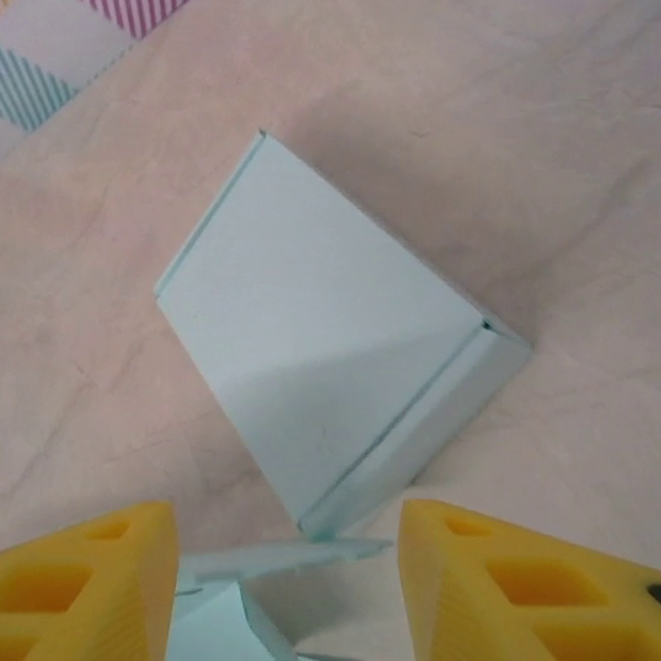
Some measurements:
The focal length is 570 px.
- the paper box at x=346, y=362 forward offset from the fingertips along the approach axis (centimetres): 11.4
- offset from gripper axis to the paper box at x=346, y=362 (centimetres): right: 2.4 and down: 3.7
